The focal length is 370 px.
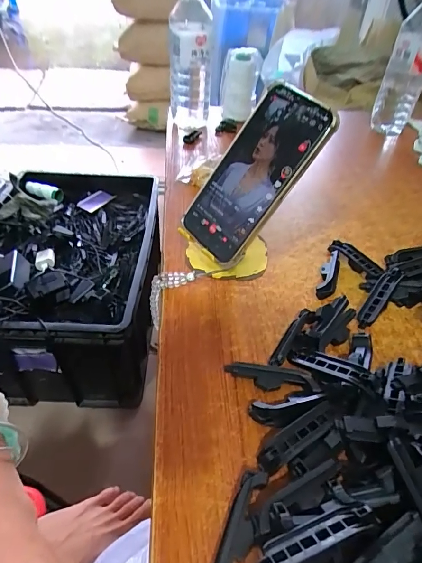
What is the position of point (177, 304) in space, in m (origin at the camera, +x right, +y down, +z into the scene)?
(-0.034, 0.022, 0.369)

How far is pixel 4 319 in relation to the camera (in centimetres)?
70.2

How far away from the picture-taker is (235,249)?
36.1 cm

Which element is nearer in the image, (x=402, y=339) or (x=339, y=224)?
(x=402, y=339)

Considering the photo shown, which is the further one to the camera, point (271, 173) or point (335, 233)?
point (335, 233)

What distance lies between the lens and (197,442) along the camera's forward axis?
0.889 ft

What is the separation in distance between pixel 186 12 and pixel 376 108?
0.40 metres

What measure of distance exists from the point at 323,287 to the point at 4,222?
2.886ft

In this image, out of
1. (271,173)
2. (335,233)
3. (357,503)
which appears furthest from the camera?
(335,233)

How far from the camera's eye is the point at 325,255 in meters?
0.44

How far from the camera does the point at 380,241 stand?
0.47 m

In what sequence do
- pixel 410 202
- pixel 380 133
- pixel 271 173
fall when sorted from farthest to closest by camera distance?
pixel 380 133, pixel 410 202, pixel 271 173

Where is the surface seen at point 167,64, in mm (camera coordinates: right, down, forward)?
(-229, -1129, 1940)

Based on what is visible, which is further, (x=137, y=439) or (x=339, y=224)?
(x=137, y=439)

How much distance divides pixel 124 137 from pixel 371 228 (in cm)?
182.0

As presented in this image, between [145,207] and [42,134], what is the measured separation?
135.8 centimetres

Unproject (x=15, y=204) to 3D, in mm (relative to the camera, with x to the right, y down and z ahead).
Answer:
(-511, -201, 972)

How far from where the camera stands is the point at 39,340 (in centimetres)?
72.3

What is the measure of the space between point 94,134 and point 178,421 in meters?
2.05

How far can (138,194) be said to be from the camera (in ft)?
3.64

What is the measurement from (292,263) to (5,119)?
243.3cm

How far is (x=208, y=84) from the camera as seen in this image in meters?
0.66

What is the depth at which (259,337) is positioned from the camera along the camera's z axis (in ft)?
1.13
